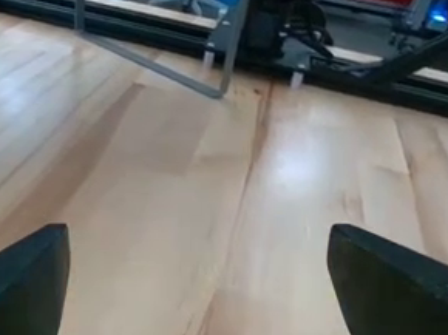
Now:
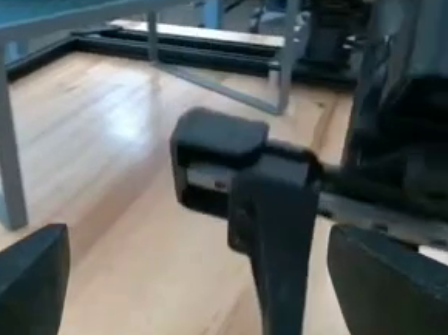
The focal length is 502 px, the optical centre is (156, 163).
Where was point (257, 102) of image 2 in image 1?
[194, 84]
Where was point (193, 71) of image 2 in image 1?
[123, 45]
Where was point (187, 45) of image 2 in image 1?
[115, 16]
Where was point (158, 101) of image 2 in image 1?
[88, 73]
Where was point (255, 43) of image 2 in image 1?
[186, 22]
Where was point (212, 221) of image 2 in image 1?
[168, 212]
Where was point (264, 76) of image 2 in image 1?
[198, 57]
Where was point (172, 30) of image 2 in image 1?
out of view
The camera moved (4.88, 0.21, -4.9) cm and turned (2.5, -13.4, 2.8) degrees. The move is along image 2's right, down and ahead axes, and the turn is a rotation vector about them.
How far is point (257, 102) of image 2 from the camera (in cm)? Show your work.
Same point in image 1: (194, 84)
Lens distortion: small
With the camera's turn undone = (194, 84) rotated by (-2.5, 13.4, -2.8) degrees = (312, 99)
Disparity in x = 312 - 257 = 55 px
Pixels from centre = 312 - 156 = 156 px
Depth = (focal length * move right - pixels from centre * move ahead) / disparity = (502 * 4.88 - 156 * (-4.9)) / 55 = (2449.76 - (-764.4)) / 55 = 3214.16 / 55 = 58.4 cm
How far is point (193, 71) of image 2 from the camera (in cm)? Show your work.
Same point in image 1: (123, 45)
Lens distortion: small
With the camera's turn undone = (123, 45) rotated by (-2.5, 13.4, -2.8) degrees = (236, 66)
Disparity in x = 236 - 193 = 43 px
Pixels from centre = 236 - 156 = 80 px
Depth = (focal length * move right - pixels from centre * move ahead) / disparity = (502 * 4.88 - 80 * (-4.9)) / 43 = (2449.76 - (-392)) / 43 = 2841.76 / 43 = 66.1 cm
